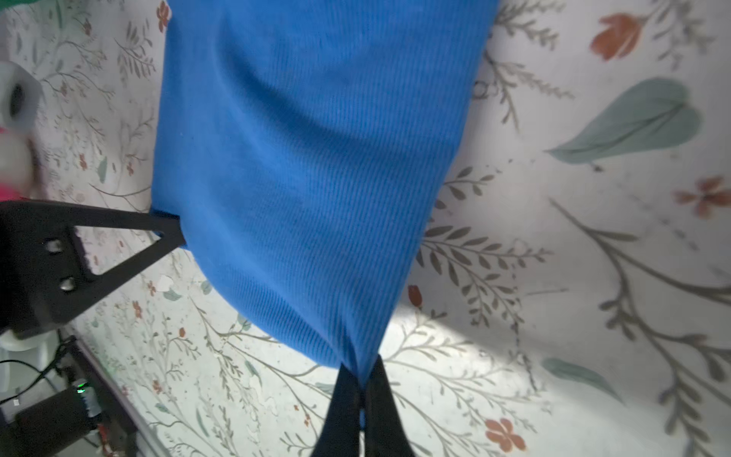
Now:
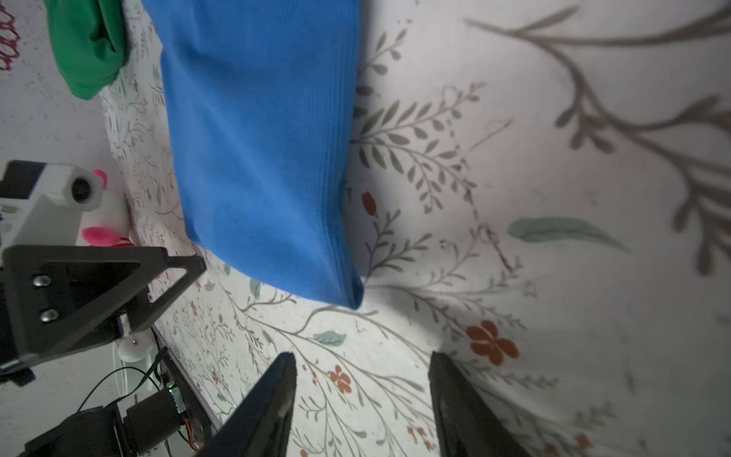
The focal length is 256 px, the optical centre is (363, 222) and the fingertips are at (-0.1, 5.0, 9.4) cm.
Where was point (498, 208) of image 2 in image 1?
[538, 344]
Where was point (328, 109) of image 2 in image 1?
[409, 220]
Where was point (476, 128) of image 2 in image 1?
[535, 281]
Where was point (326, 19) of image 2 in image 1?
[427, 131]
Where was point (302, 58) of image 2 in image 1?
[392, 154]
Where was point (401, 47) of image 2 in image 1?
[484, 187]
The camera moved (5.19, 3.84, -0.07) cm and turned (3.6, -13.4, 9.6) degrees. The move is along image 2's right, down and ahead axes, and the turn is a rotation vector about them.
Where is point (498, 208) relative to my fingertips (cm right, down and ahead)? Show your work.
In image 1: (538, 344)
Lens distortion: small
With the camera's turn undone = (538, 344) rotated by (-3.6, 13.4, -9.6) degrees = (681, 351)
Parallax in x = 681 - 498 = 183 px
Pixels from centre = 681 - 363 = 318 px
Depth = (focal length · move right - pixels from centre · move ahead) / parallax = (256 · 5.19 - 318 · (-0.07)) / 183 = (1328.64 - (-22.26)) / 183 = 1350.9 / 183 = 7.4 cm
Right of the camera = (x - centre x) · depth / focal length = (498 - 363) · 7.4 / 256 = 3.9 cm
Down from the camera = (y - centre y) · depth / focal length = (208 - 222) · 7.4 / 256 = -0.4 cm
Offset = (right, down, depth) - fingertips = (3.9, -0.4, 7.4) - (-0.1, 5.0, 9.4) = (4.0, -5.4, -2.0) cm
Between the fingers? no
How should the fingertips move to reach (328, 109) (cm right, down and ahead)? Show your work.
In image 1: (409, 220)
Lens distortion: small
With the camera's turn undone = (409, 220) rotated by (-3.6, 13.4, -9.6) degrees = (475, 223)
Parallax in x = 475 - 328 = 147 px
Pixels from centre = 475 - 363 = 112 px
Depth = (focal length · move right - pixels from centre · move ahead) / parallax = (256 · 5.19 - 112 · (-0.07)) / 147 = (1328.64 - (-7.84)) / 147 = 1336.48 / 147 = 9.1 cm
Right of the camera ≈ -1.2 cm
Down from the camera ≈ -3.8 cm
Offset = (right, down, depth) - fingertips = (-1.2, -3.8, 9.1) - (-0.1, 5.0, 9.4) = (-1.1, -8.8, -0.3) cm
Between the fingers? no
